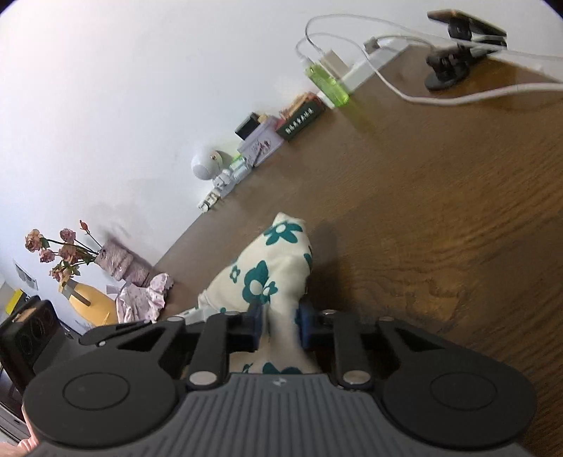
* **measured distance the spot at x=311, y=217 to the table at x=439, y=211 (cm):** 14
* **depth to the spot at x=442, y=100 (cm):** 20
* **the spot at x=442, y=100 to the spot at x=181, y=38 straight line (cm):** 58
